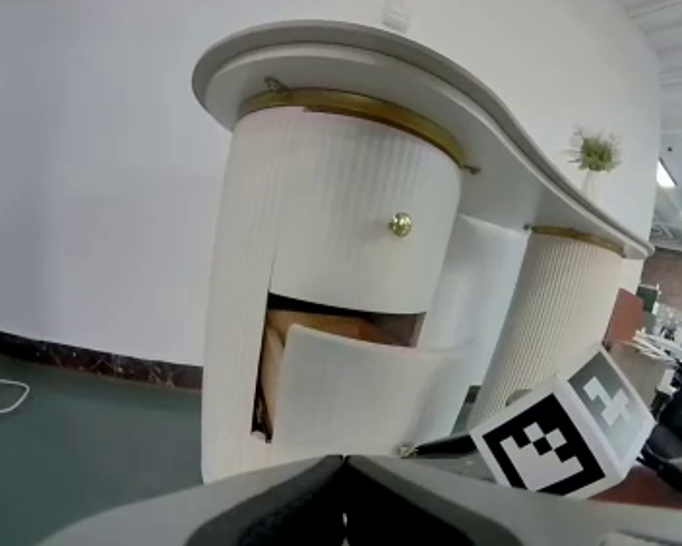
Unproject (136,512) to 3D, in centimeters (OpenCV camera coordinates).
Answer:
(-5.5, 6.1, 5.2)

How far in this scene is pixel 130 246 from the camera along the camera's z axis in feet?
2.47

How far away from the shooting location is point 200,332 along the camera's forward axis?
836mm

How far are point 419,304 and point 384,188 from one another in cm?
16.9

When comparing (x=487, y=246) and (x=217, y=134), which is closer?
(x=217, y=134)

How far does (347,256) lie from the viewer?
342 millimetres

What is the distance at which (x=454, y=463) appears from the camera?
18.8 centimetres

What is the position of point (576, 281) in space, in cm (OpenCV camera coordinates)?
(61.2, 0.4, 64.7)

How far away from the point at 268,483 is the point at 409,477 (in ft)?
0.15

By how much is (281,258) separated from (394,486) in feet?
0.98

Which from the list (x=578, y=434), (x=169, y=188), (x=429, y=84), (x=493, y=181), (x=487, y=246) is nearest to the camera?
(x=578, y=434)

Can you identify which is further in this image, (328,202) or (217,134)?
(217,134)

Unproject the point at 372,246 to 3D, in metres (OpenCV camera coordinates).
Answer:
(0.037, -0.031, 0.345)

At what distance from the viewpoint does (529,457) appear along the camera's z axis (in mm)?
119

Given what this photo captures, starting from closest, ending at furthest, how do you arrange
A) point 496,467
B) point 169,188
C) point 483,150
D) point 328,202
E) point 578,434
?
point 578,434, point 496,467, point 328,202, point 483,150, point 169,188

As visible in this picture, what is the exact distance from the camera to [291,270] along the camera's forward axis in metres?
0.34

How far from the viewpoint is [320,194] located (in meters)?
0.34

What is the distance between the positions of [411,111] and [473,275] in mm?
848

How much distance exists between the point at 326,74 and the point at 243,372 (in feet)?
1.24

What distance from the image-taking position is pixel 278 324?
354 millimetres

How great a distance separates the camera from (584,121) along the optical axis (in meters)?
1.11

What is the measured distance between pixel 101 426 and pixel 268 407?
605mm
